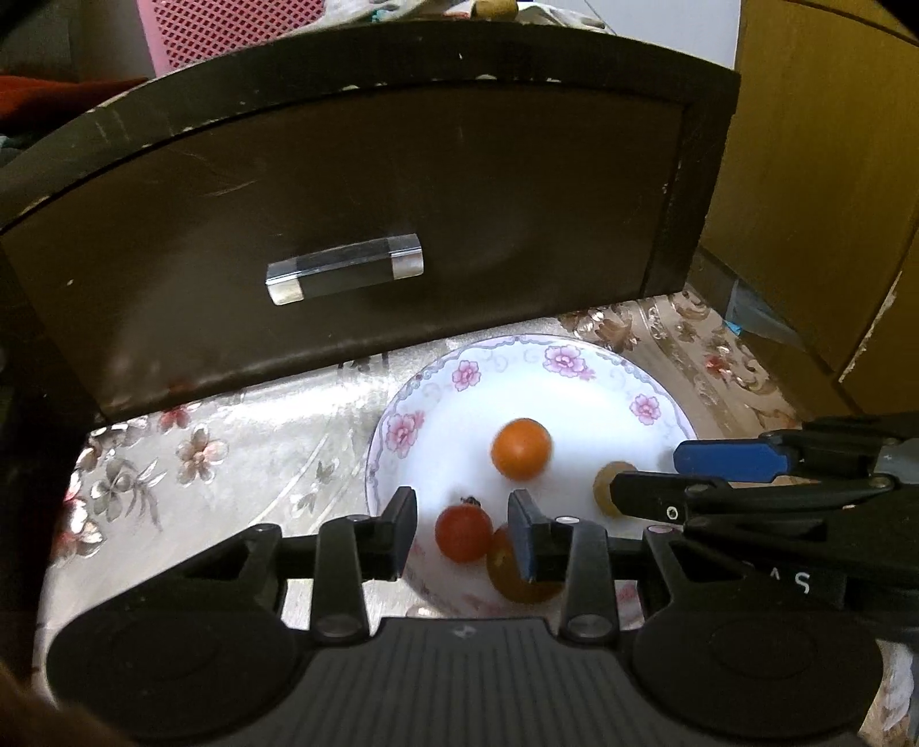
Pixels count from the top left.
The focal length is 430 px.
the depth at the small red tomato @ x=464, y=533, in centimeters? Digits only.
19.3
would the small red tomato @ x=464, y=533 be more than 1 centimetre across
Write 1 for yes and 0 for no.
1
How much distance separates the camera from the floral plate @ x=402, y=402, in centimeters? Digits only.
24.0
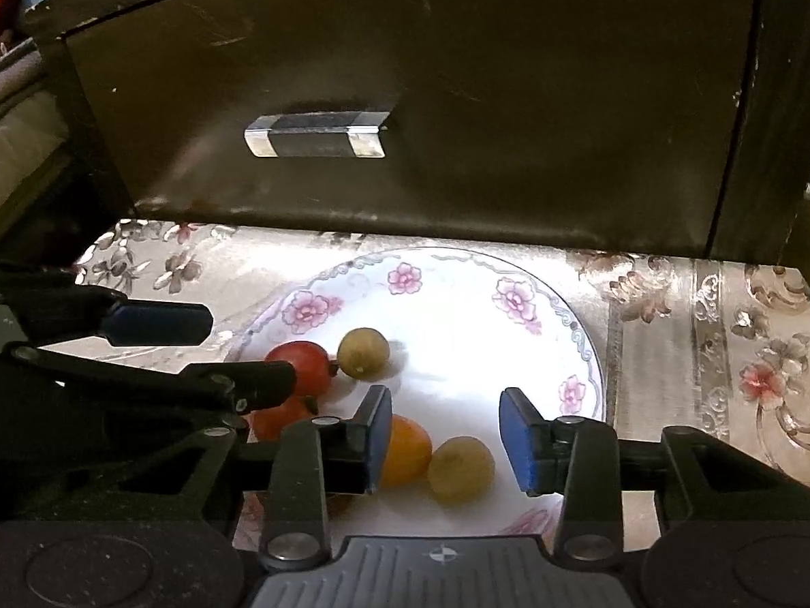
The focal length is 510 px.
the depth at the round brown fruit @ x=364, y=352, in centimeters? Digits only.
23.6
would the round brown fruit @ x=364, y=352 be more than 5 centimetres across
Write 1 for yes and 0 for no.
0
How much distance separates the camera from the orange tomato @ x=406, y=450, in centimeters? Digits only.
19.1
